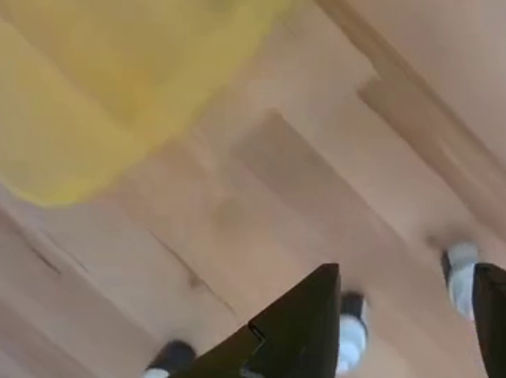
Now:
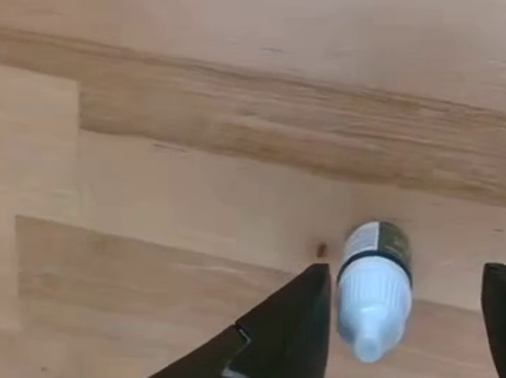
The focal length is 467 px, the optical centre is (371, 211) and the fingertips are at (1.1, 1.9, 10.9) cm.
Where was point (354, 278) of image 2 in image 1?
[456, 282]
